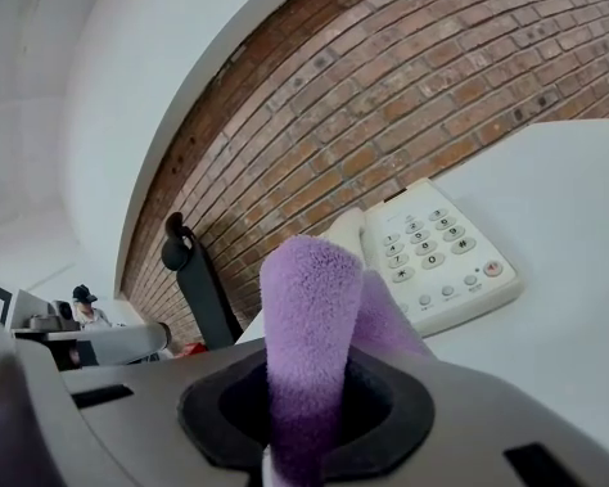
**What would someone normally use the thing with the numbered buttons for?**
Making phone calls

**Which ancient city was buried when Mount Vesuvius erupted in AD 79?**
Pompeii was buried by the eruption of Mount Vesuvius in AD 79.

**What's the distance to the surface at (487, 215) from the camera position? No need to be exact.**
19 cm

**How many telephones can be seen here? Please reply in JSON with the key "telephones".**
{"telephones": 1}

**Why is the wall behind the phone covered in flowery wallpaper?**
It isn't wallpapered; the wall behind the phone is brick.

**What distance is the surface at (434, 278) from the camera at? No need to be exact.**
13 cm

**how far apart the surface at (371, 201) and the cloth at (311, 336)
No need to be exact.**
54 cm

